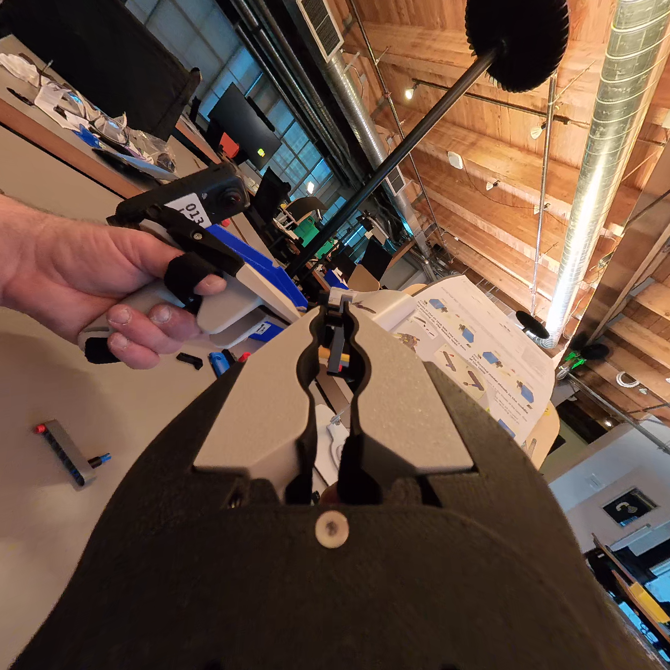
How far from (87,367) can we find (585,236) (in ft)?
11.948

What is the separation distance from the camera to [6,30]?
0.702 m

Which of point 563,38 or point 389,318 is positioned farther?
point 563,38

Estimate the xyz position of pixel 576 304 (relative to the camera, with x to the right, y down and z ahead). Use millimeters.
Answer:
(3793, -479, 4412)

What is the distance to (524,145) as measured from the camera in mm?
3456

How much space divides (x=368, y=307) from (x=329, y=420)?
0.786ft

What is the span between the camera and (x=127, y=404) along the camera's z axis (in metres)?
0.266

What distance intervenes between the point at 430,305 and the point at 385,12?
16.697 ft

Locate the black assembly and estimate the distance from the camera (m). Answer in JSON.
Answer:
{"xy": [335, 344], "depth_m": 0.147}

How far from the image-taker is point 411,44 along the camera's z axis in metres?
3.339

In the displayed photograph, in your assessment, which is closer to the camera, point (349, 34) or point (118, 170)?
point (118, 170)

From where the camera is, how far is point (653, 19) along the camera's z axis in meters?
1.276

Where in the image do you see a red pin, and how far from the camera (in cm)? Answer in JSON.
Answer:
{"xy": [40, 429], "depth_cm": 19.9}

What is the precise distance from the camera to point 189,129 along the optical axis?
1.562 m

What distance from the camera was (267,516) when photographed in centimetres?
5.1

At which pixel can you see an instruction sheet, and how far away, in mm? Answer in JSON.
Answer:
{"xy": [471, 344], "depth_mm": 494}

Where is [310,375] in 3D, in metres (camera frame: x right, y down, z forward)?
(-0.009, 0.015, 0.106)

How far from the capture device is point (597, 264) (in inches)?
136.62

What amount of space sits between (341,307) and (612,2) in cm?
346.3

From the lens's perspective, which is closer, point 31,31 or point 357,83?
point 31,31
